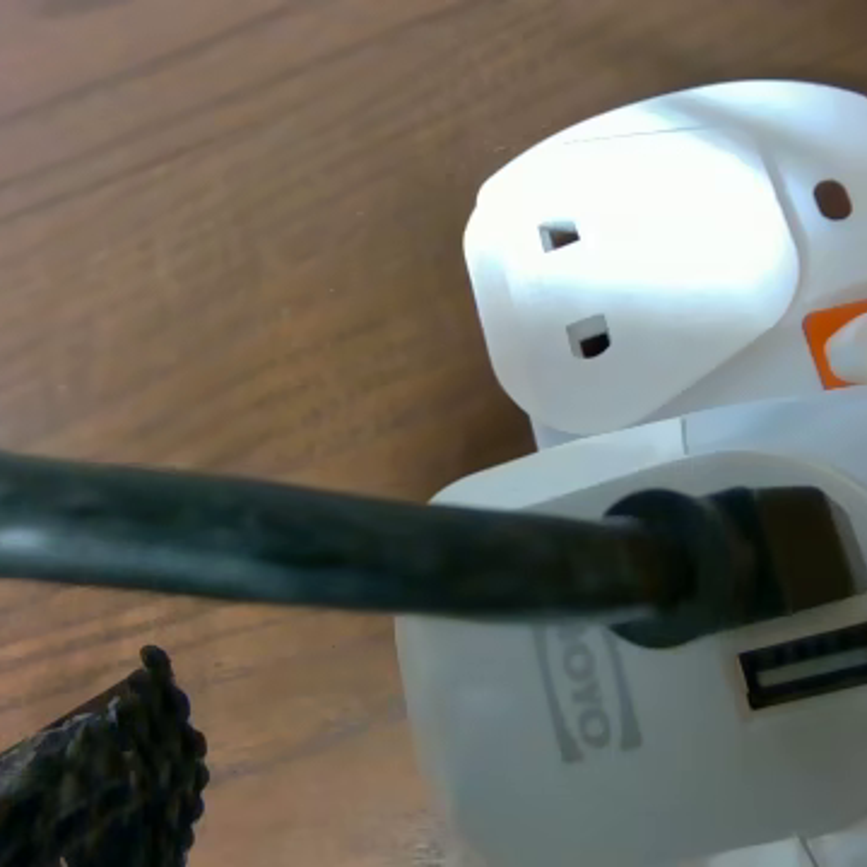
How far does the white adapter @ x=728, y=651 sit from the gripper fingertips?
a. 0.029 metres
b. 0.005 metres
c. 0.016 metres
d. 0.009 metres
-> a
